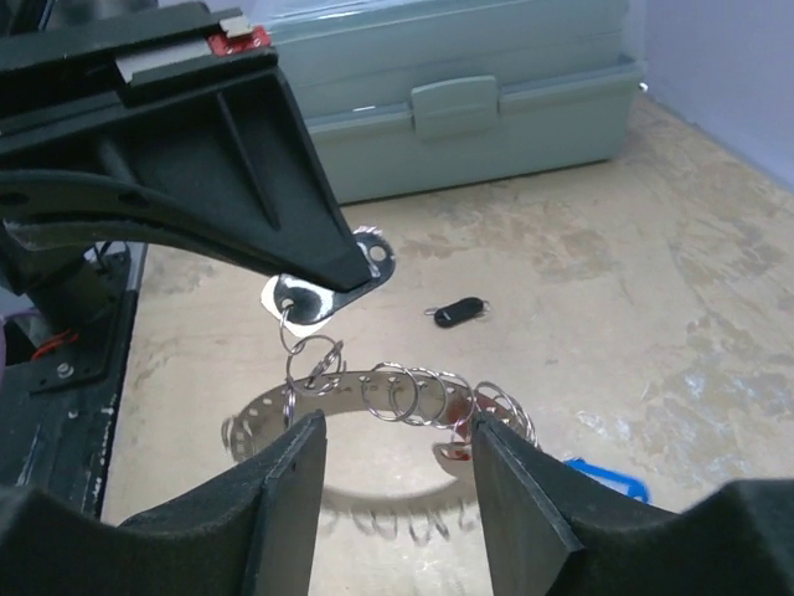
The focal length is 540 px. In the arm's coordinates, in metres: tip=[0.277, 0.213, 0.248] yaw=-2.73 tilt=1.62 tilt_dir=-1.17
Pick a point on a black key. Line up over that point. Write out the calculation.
Black key: pixel (458, 312)
Where the gripper would land: below the picture
Gap right in the picture ≈ 0.026 m
Gap up in the picture ≈ 0.266 m
Picture right, in the arm's axes = (cos(yaw), sin(yaw)) = (cos(-2.73), sin(-2.73)) = (-0.916, -0.400)
Picture up, in the arm's axes = (-sin(yaw), cos(yaw)) = (0.400, -0.916)
Move = gap right × picture right + gap up × picture up = 0.026 × (-0.916, -0.400) + 0.266 × (0.400, -0.916) = (0.083, -0.254) m
New position = tip + move = (0.277, 0.213) + (0.083, -0.254) = (0.360, -0.041) m
Length of the move = √(0.083² + (-0.254)²) = 0.267 m
Already lined up (within 0.02 m)? 0.267 ≥ 0.02, so no
